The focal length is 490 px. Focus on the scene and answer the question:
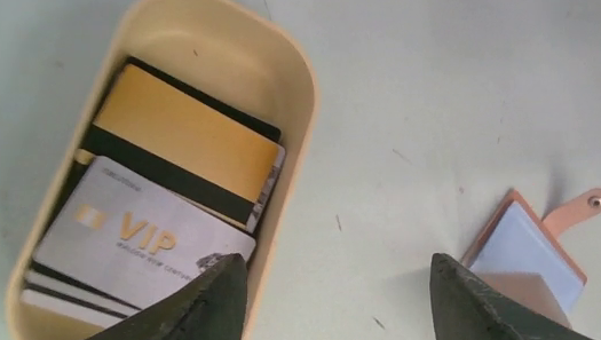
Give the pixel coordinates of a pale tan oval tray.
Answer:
(301, 78)

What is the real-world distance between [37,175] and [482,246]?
0.926 ft

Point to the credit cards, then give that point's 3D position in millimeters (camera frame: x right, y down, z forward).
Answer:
(141,238), at (-74, 33, 237)

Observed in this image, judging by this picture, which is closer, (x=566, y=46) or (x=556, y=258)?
(x=556, y=258)

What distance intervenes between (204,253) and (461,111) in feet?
0.722

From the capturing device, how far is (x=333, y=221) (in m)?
0.306

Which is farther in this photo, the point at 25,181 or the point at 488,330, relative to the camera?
the point at 25,181

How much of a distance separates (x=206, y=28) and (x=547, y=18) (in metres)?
0.302

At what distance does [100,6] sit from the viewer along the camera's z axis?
0.271 metres

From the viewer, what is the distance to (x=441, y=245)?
33.7 cm

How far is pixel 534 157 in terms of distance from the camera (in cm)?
38.5

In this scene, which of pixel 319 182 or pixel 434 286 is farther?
pixel 319 182

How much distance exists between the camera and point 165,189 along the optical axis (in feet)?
0.803

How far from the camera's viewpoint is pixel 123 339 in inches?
3.33

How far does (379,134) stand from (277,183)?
9.2 centimetres

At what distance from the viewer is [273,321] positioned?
0.282m

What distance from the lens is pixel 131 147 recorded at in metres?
0.243

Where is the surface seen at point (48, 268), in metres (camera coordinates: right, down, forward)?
(-0.109, 0.043, 0.220)

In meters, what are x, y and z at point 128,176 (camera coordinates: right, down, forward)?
(-0.080, 0.004, 0.239)
